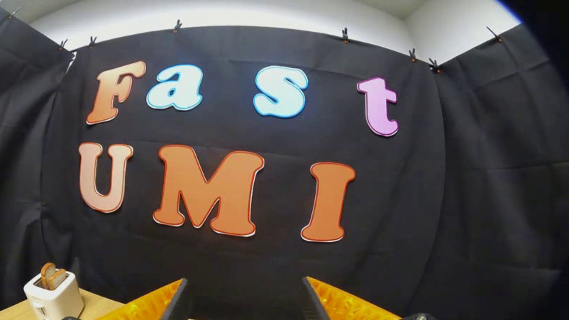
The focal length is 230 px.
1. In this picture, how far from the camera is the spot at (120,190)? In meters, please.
0.707 meters
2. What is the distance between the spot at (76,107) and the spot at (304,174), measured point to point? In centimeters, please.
105.1 centimeters
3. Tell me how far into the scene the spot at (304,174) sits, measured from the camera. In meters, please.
0.764 meters
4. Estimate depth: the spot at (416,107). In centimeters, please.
84.2 centimeters
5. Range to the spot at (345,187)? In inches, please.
30.4 inches
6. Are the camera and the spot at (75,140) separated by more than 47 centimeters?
yes
